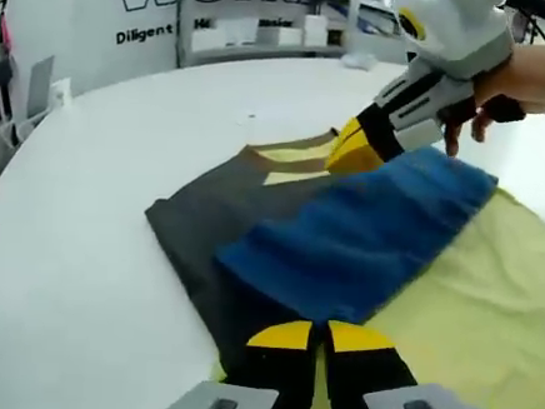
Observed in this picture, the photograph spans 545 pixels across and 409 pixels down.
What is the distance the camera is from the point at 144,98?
503 millimetres

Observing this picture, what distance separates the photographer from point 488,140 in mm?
375

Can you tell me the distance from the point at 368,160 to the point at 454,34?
0.112 m

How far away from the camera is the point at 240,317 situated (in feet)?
0.426

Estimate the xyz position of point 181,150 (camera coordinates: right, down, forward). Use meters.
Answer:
(-0.108, -0.062, 0.297)

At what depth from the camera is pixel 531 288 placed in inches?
5.03

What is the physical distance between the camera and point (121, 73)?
6.239 ft

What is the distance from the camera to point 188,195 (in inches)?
8.53

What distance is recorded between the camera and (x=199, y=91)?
0.508m

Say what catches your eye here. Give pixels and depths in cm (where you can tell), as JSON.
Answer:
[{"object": "white table", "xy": [81, 278]}, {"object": "grey panel", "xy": [213, 222], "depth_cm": 19.0}, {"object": "pale yellow panel", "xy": [519, 315], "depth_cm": 11.3}]

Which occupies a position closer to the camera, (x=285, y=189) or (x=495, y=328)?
(x=495, y=328)

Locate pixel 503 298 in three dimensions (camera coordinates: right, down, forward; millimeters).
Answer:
(161, 70, 128)

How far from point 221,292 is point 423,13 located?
203 mm

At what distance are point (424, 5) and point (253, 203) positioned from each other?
0.186 meters

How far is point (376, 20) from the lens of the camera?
8.850ft

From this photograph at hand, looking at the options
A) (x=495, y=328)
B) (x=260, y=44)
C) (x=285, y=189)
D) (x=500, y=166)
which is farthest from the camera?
(x=260, y=44)

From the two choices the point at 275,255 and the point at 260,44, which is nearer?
the point at 275,255

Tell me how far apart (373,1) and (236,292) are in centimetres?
290.2
